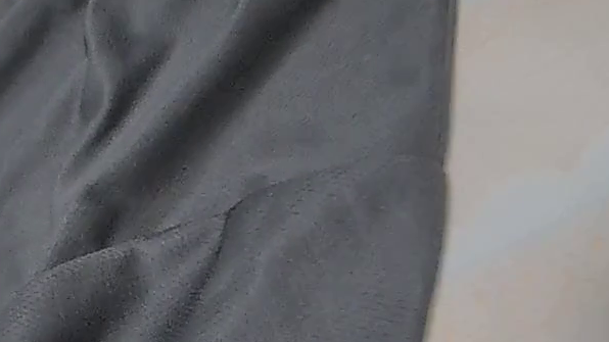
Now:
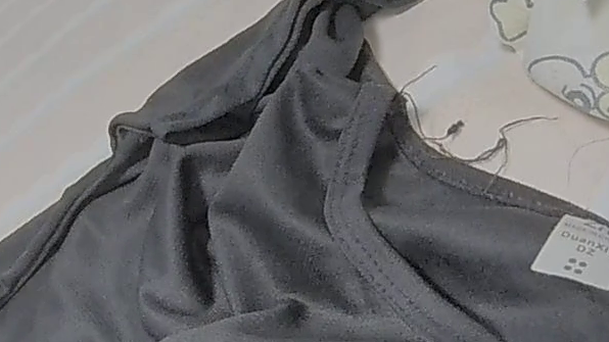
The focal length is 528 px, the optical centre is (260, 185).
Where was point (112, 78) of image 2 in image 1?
out of view
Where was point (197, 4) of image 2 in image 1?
out of view
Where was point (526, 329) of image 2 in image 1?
out of view
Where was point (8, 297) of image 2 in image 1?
out of view
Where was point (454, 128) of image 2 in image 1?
out of view
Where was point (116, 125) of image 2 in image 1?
out of view
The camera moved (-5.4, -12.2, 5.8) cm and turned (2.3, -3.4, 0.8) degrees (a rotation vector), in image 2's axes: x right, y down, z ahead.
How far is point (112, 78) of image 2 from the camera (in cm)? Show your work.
Match in image 1: out of view, so can't triangulate
Estimated depth: about 31.8 cm
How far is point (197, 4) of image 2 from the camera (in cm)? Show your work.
Match in image 1: out of view, so can't triangulate
Estimated depth: about 30.4 cm
